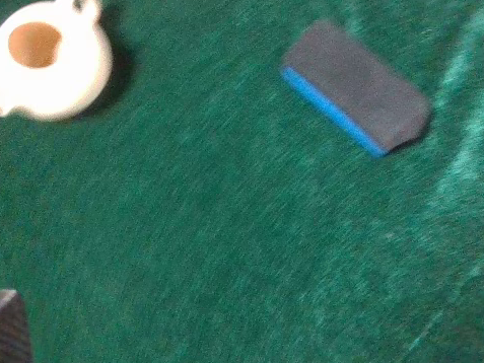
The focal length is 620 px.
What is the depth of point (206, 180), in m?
0.487
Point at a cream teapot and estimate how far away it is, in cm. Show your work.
Position in the image: (49, 57)
Edges: (36, 2), (59, 117)
Apparent size = √((59 - 36)² + (117 - 2)²) = 117 px
True size ≈ 8.9 cm
Distance = focal length · true size / apparent size = 620 · 8.9 / 117 = 47.2 cm
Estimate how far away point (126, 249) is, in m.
0.476
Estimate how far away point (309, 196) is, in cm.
47.8
